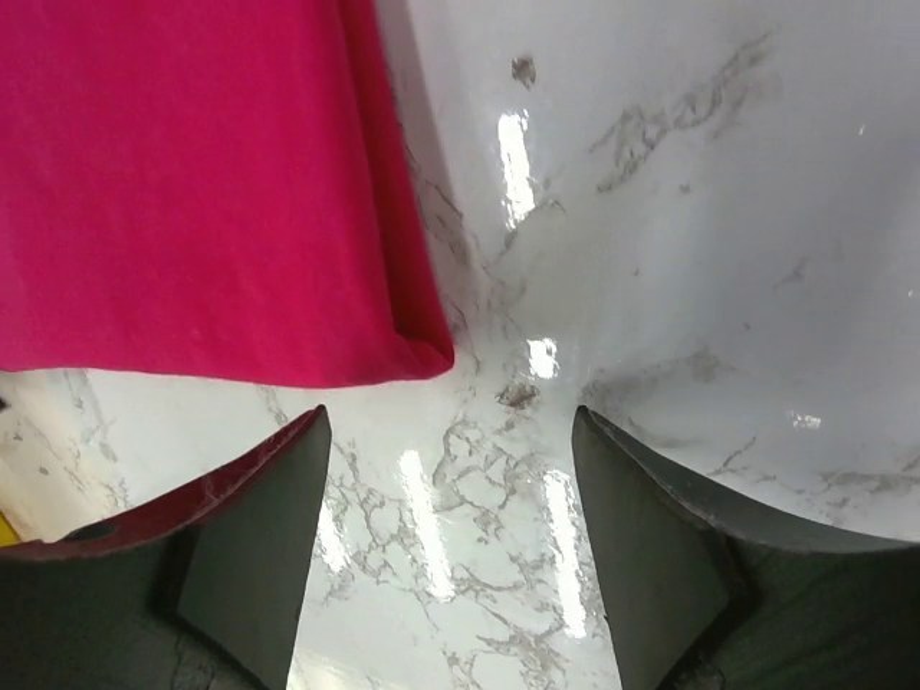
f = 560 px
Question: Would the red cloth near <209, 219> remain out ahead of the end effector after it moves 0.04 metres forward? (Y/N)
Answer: Y

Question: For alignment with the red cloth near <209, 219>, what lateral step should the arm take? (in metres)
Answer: left by 0.07 metres

